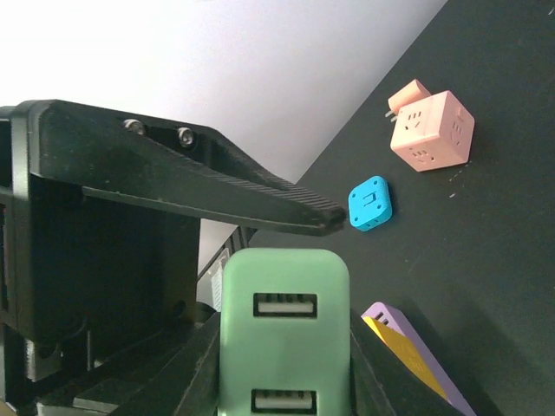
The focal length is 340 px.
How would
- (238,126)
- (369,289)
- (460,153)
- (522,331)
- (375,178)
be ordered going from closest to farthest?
(522,331)
(460,153)
(369,289)
(375,178)
(238,126)

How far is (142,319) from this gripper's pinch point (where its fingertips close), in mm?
63

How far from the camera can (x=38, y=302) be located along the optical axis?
0.316 ft

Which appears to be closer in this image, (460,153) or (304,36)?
(460,153)

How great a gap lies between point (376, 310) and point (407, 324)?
0.030 metres

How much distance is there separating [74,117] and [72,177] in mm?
15

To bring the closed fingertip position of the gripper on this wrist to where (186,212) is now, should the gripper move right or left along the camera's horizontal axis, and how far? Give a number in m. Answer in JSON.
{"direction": "left", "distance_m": 0.025}

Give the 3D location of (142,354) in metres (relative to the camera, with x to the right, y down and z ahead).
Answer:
(-0.047, 0.051, 0.119)

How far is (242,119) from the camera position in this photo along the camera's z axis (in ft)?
2.030

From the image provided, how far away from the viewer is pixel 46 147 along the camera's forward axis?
0.088 meters

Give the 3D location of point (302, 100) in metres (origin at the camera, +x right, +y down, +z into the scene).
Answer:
(0.051, -0.195, 0.612)

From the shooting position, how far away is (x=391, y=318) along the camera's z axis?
31.4cm

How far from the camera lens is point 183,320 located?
147mm

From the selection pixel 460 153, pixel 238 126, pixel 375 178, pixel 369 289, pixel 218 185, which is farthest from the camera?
pixel 238 126

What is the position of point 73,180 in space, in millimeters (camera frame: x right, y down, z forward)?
(-53, -7, 88)

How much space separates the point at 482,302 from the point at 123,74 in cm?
58.6

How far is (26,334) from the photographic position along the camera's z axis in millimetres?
98

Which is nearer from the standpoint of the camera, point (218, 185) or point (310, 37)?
point (218, 185)

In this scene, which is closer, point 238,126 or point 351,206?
point 351,206

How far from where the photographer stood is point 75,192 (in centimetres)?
10.2

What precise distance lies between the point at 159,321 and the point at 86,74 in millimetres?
553

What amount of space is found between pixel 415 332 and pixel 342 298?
29.8 cm

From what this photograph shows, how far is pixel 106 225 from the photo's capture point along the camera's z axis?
11.2 centimetres

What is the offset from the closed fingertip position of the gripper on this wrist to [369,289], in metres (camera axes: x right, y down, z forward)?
(0.108, 0.059, 0.296)

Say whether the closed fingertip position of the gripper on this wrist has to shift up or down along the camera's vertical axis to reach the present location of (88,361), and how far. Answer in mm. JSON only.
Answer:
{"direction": "down", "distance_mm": 18}

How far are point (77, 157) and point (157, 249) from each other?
5.3cm

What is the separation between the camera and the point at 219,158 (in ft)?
0.407
